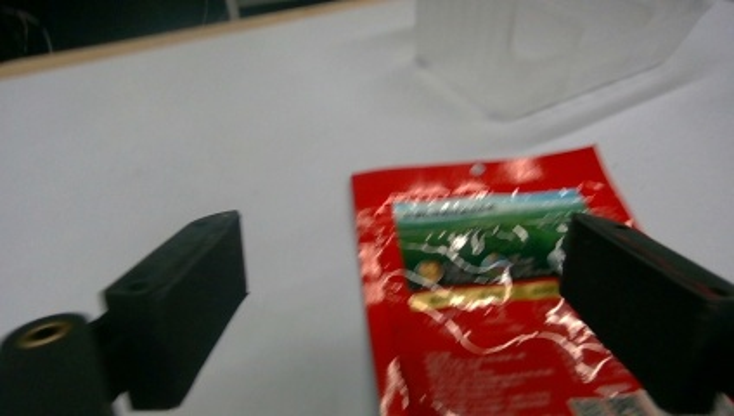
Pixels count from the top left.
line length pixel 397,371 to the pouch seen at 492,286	6.6 centimeters
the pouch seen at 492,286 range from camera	18.9 centimeters
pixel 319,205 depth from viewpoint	22.7 centimeters
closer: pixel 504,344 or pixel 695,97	Pixel 504,344
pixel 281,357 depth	16.7 centimeters
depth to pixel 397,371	16.0 centimeters
